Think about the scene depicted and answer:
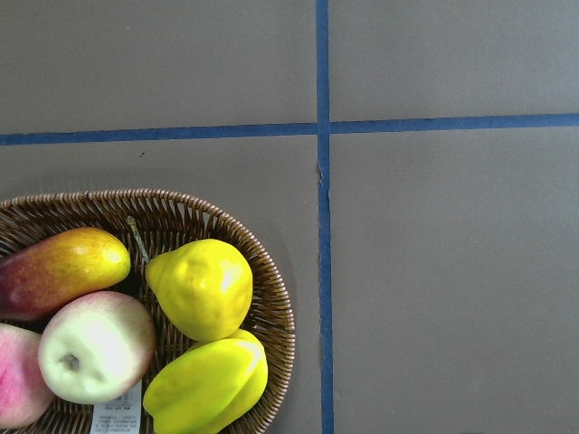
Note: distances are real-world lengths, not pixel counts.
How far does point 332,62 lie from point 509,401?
32.3 cm

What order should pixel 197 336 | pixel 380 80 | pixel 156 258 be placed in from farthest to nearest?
pixel 380 80 → pixel 156 258 → pixel 197 336

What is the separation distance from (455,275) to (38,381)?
338 mm

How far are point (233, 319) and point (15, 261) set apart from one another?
0.172 meters

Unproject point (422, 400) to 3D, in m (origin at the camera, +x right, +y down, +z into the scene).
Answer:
(0.112, 0.157, 0.356)

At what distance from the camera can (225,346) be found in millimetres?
302

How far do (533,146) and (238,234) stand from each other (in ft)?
0.826

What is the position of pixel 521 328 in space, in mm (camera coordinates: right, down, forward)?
(193, 95, 349)

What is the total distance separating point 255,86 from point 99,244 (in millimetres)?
182

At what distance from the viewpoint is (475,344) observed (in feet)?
1.155

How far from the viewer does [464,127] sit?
348 mm

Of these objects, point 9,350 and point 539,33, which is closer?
point 9,350

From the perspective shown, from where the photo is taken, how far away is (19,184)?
377mm

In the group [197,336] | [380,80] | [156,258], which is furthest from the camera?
[380,80]

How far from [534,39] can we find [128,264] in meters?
0.377

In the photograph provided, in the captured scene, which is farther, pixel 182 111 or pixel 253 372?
pixel 182 111

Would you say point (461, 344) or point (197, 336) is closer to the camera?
point (197, 336)

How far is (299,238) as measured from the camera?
36.1 centimetres

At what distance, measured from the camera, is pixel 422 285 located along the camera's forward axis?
354mm

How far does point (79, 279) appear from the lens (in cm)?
31.5

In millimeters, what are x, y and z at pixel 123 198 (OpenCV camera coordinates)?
(-130, -13, 326)

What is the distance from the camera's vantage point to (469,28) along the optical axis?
0.345 m

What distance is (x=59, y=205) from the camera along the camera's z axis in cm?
33.1
